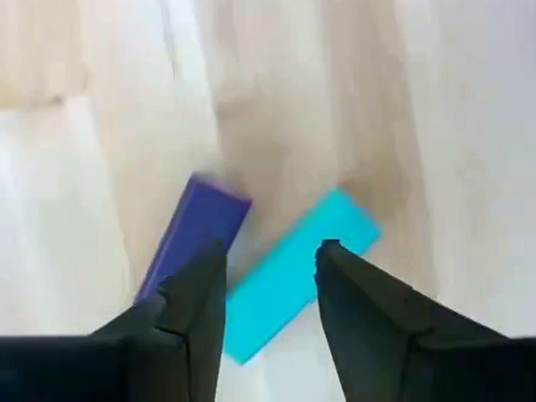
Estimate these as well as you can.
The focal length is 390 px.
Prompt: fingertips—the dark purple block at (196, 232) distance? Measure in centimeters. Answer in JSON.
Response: {"estimate_cm": 4.5}

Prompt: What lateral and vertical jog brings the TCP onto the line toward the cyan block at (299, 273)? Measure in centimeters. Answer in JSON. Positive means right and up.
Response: {"right_cm": 1.4, "up_cm": -2.7}

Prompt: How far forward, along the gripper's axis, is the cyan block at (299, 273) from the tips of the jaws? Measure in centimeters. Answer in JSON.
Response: {"estimate_cm": 3.3}

